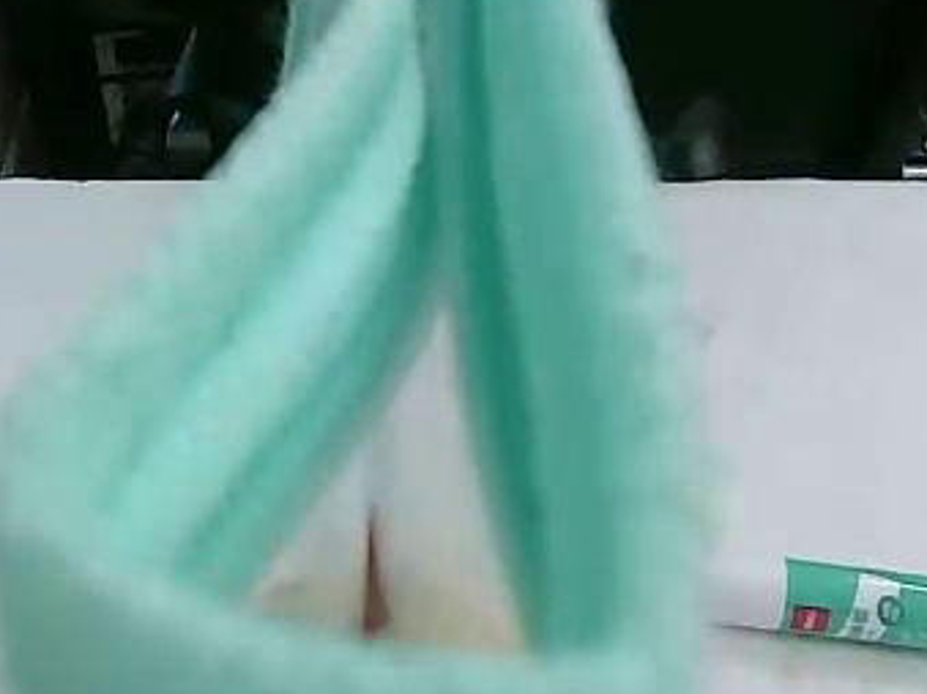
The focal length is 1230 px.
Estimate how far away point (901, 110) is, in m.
0.598
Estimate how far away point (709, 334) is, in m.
0.446
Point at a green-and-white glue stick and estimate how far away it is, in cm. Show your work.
Location: (884, 607)
Endpoints: (861, 640), (869, 569)
Size in the image = sqrt((869 - 861)**2 + (640 - 569)**2) = 71 px
Real size ~ 1.9 cm
Depth = focal length * real size / size in the image = 1230 * 1.9 / 71 = 32.9 cm
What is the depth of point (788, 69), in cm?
57.3
